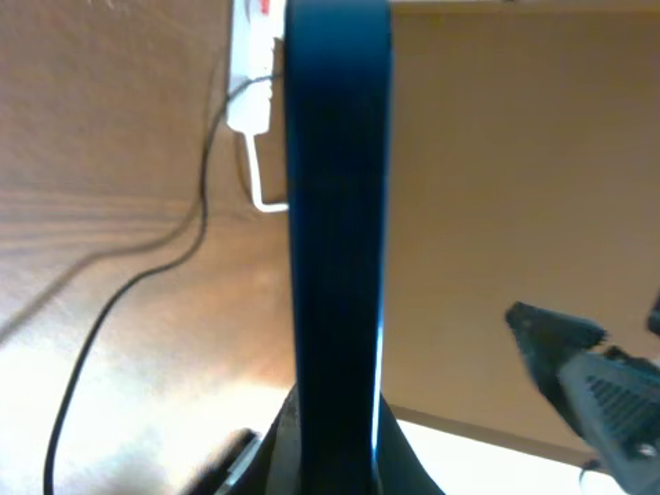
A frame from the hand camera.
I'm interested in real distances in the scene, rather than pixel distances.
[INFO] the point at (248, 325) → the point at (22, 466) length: 32cm
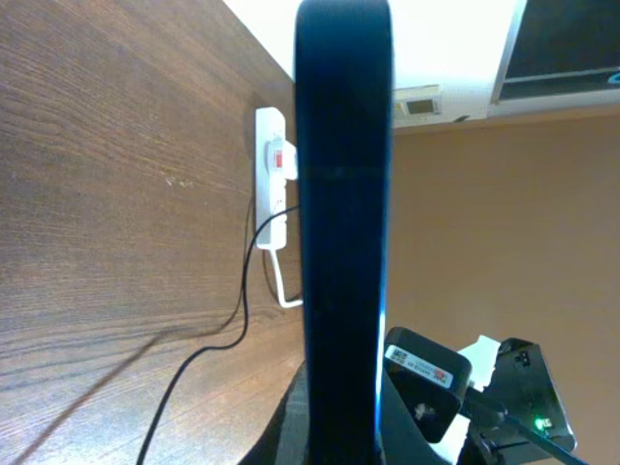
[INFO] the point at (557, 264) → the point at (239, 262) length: 67cm
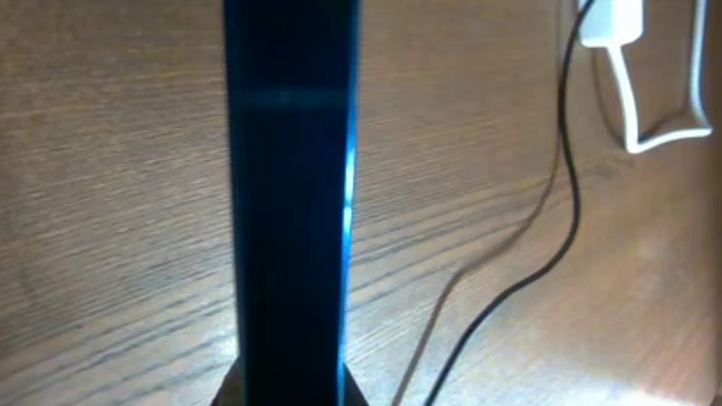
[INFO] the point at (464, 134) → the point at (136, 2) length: 19cm
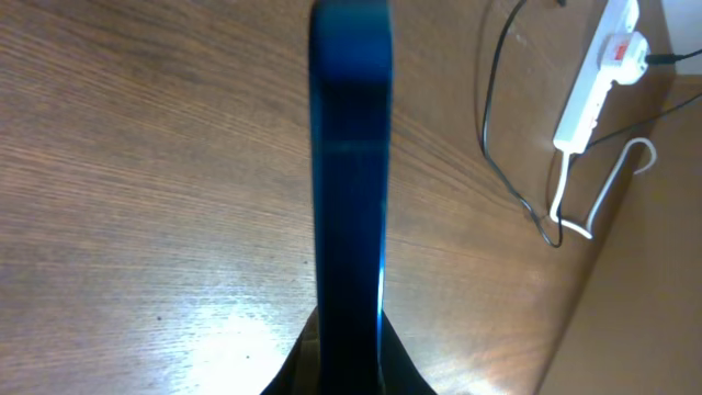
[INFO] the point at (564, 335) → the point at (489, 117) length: 66cm
